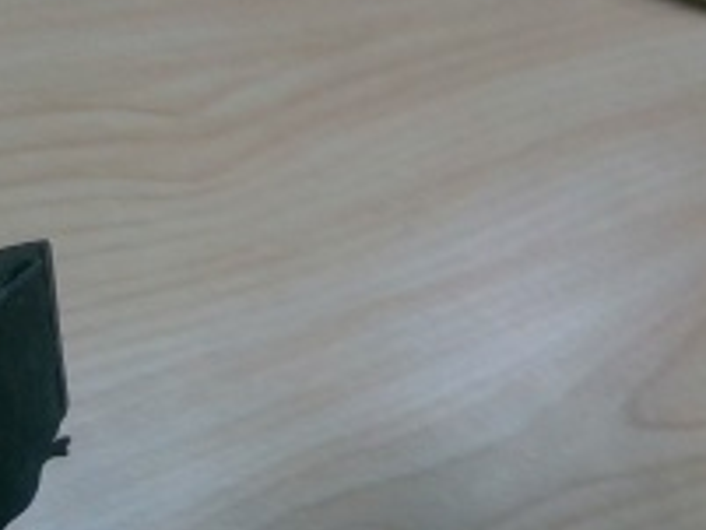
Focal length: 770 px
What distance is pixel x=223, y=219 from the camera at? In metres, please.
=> 0.172 meters.
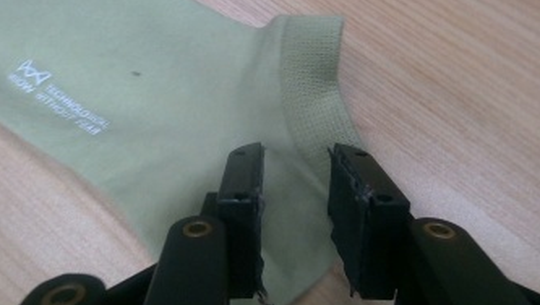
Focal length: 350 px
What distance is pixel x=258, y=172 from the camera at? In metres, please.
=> 0.084 meters.
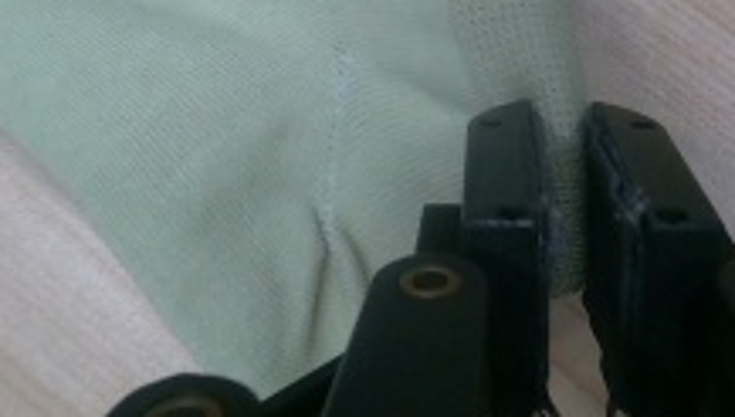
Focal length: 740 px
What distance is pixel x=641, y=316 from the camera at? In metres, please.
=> 0.074 meters.
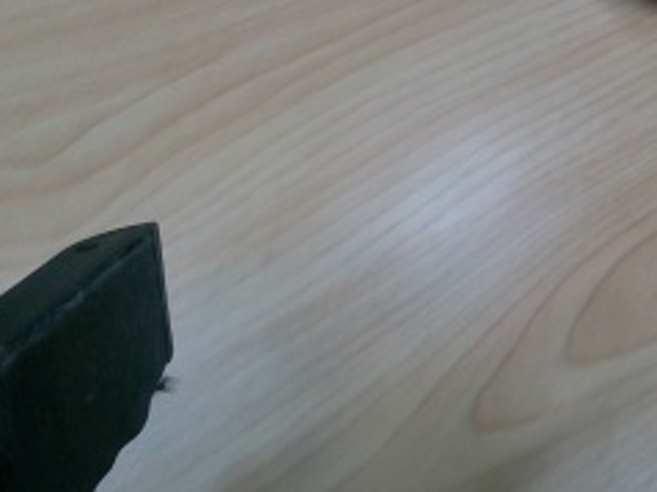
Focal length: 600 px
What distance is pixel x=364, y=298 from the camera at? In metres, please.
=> 0.143 meters.
